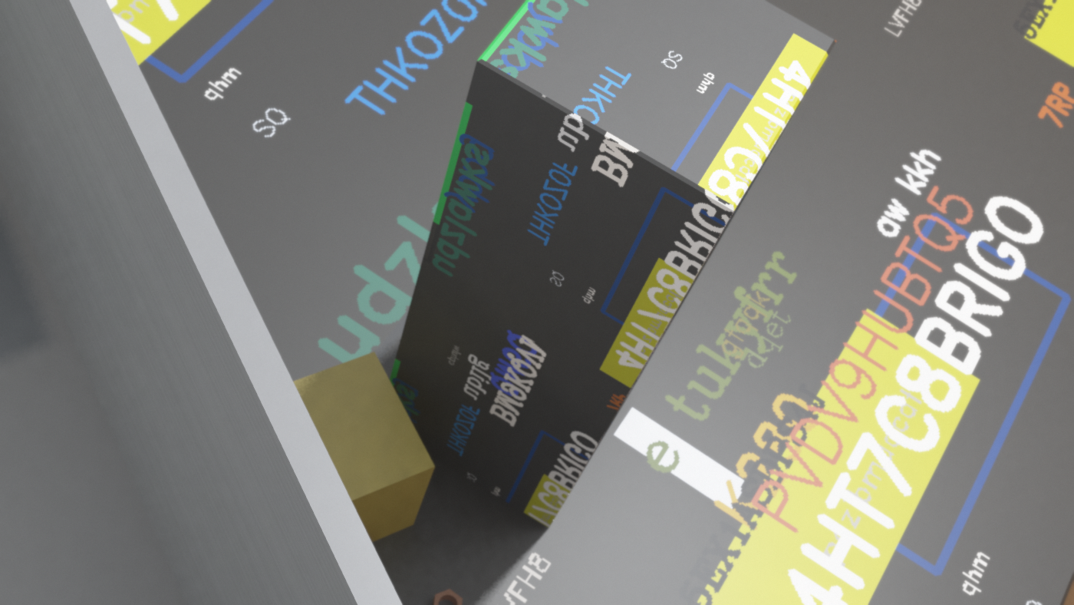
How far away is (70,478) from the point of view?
502 mm

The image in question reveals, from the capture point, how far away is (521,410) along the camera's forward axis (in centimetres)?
48.0

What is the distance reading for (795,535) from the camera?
0.553 meters

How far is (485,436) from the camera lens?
50.5 centimetres

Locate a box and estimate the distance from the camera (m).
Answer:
(584, 221), 0.390 m

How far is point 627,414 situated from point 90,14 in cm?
29.0

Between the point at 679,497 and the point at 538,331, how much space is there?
139mm

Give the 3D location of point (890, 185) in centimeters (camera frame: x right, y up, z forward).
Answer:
(15.8, 5.2, 65.2)

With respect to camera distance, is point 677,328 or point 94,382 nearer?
point 94,382

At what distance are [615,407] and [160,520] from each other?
0.154 metres

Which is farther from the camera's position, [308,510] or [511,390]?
[511,390]

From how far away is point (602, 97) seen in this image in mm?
366

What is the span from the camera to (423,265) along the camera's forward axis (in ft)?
1.461

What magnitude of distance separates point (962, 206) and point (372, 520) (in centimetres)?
31.6

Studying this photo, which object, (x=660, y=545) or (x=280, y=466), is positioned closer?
(x=280, y=466)

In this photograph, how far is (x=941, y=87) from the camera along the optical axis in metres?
0.690

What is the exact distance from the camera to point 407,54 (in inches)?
24.87

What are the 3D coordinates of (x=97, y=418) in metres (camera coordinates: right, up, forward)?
(-0.155, -0.041, 0.515)
